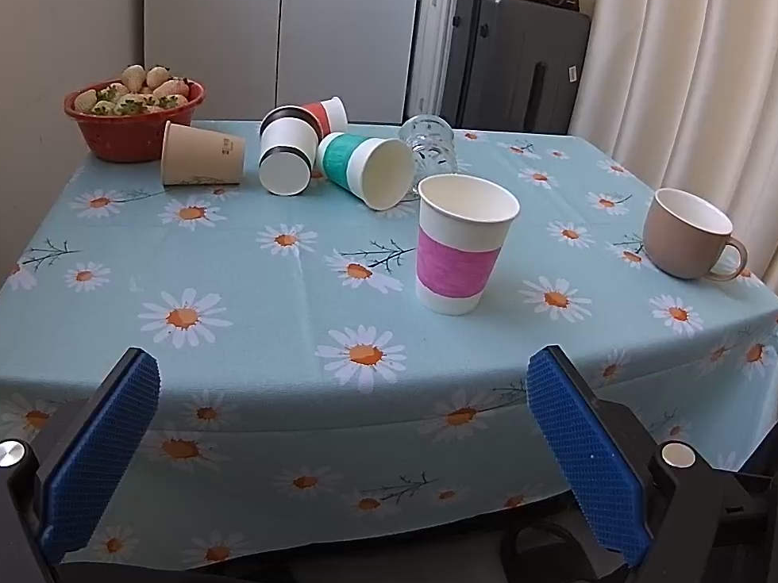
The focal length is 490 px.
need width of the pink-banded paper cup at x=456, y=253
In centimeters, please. 6.0 cm or so.
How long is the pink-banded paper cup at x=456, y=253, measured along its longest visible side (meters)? Maybe 0.106 m.
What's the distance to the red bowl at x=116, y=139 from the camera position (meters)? 0.516 m, roughly.
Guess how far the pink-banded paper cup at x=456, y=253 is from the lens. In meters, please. 0.337 m or so.
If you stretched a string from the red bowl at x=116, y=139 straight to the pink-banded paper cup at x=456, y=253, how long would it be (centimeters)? 40.3 cm
